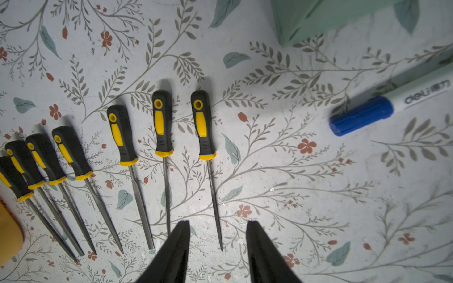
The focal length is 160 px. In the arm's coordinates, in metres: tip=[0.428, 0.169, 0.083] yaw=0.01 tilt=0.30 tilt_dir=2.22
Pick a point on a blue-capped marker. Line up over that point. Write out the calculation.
Blue-capped marker: at (390, 106)
Where the gripper would land: (233, 172)
Error right in the picture ~ 0.118 m
Error up in the picture ~ 0.067 m
Picture right, in the arm's axes = (cos(yaw), sin(yaw)) = (cos(0.01), sin(0.01)) = (1.000, 0.010)
Picture up, in the arm's axes = (-sin(yaw), cos(yaw)) = (-0.010, 1.000)
Move = error right * picture right + error up * picture up = 0.118 * (1.000, 0.010) + 0.067 * (-0.010, 1.000) = (0.117, 0.068) m
Goal = tip + move = (0.428, 0.169) + (0.117, 0.068) = (0.545, 0.237) m
Distance to move = sqrt(0.117**2 + 0.068**2) = 0.135 m
Already lined up (within 0.02 m)? 0.135 >= 0.02, so no
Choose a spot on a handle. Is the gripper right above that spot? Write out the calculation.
Handle: at (117, 111)
Where the gripper would land: (233, 172)
Error right in the picture ~ -0.120 m
Error up in the picture ~ 0.059 m
Picture right, in the arm's axes = (cos(yaw), sin(yaw)) = (cos(0.01), sin(0.01)) = (1.000, 0.010)
Picture up, in the arm's axes = (-sin(yaw), cos(yaw)) = (-0.010, 1.000)
Move = error right * picture right + error up * picture up = -0.120 * (1.000, 0.010) + 0.059 * (-0.010, 1.000) = (-0.121, 0.058) m
Goal = tip + move = (0.428, 0.169) + (-0.121, 0.058) = (0.307, 0.227) m
Distance to move = sqrt((-0.121)**2 + 0.058**2) = 0.134 m
Lined up (within 0.02 m)? 0.134 >= 0.02, so no
